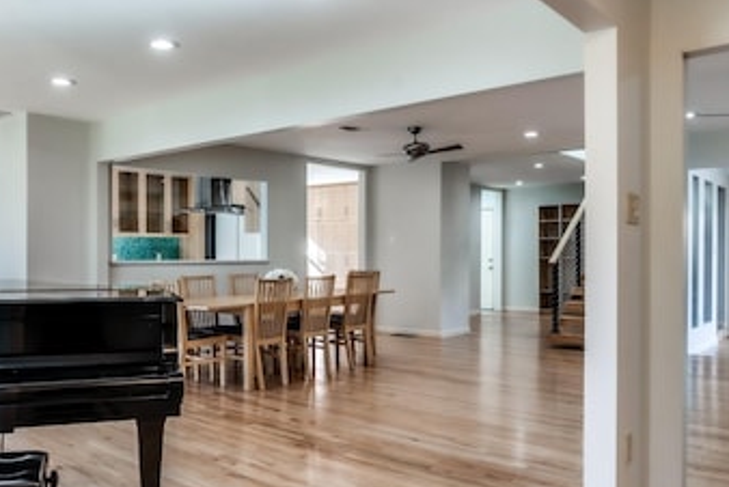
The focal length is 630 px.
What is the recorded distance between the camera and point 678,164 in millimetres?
2940

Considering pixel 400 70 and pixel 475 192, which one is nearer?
pixel 400 70

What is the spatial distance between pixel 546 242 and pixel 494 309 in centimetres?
163

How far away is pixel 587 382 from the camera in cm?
269

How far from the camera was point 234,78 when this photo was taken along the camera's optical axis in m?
4.93

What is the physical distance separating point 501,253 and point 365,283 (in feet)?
21.8

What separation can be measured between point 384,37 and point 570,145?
4051 mm

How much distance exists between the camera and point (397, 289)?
942cm

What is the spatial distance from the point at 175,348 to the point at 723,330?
970 cm

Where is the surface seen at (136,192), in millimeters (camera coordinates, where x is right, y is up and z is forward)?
(-2722, 600, 7246)

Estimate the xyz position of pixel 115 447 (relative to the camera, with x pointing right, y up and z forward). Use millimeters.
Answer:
(-1585, -1290, 3834)

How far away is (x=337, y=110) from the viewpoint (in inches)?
179

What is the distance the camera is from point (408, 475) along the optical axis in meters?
3.48

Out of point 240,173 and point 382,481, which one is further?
point 240,173

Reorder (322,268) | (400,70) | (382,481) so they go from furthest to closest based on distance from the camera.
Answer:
(322,268), (400,70), (382,481)

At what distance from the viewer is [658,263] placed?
296 centimetres

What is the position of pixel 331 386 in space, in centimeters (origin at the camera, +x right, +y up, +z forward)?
(-33, -129, 566)

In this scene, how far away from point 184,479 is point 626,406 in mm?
2202

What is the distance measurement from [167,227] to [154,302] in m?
5.32

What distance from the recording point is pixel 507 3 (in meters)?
3.62

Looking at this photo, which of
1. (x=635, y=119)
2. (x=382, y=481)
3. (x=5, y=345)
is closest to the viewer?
(x=5, y=345)

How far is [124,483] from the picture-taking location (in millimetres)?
3222

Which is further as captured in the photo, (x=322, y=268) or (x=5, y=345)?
(x=322, y=268)
